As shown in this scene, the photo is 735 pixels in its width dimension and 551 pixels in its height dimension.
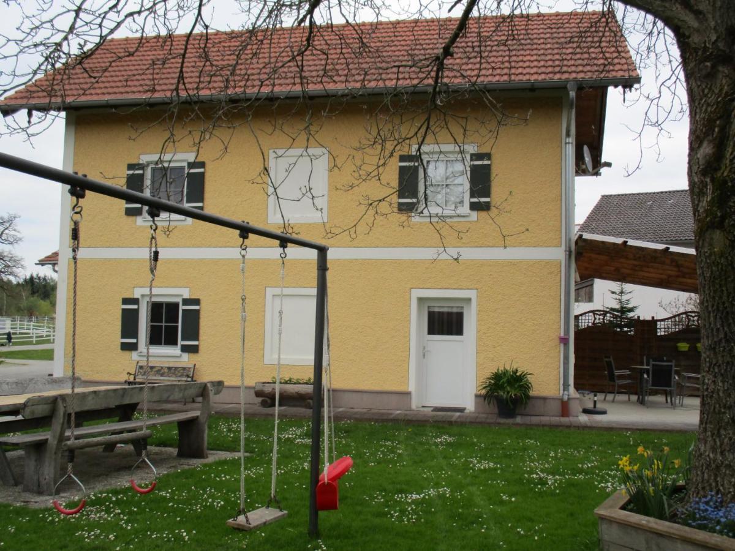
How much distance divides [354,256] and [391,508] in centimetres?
728

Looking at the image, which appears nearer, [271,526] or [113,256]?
[271,526]

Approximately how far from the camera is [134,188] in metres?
13.2

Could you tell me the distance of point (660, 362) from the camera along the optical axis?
14203mm

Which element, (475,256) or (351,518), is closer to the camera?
(351,518)

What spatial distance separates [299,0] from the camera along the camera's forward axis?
6.01 m

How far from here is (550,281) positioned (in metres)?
12.0

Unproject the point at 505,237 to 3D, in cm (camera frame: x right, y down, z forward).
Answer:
(237, -66, 1230)

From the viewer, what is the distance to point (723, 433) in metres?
4.47

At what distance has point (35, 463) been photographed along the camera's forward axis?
6.40m

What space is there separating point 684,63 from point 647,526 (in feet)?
9.85

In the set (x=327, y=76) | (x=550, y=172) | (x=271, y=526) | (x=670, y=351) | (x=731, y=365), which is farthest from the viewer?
(x=670, y=351)

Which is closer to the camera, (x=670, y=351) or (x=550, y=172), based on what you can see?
(x=550, y=172)

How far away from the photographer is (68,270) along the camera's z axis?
1397 centimetres

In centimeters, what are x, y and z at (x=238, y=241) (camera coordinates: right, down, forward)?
(-235, -62, 1311)

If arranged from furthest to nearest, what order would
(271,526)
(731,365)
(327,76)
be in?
(327,76) > (271,526) > (731,365)

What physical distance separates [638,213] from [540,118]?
20756mm

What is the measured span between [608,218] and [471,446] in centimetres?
2456

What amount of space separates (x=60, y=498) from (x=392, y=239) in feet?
24.9

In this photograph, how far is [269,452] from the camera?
27.7ft

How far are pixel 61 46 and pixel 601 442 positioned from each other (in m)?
7.78

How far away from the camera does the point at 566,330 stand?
1184 centimetres

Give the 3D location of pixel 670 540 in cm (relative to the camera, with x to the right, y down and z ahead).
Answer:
(170, 149, 404)
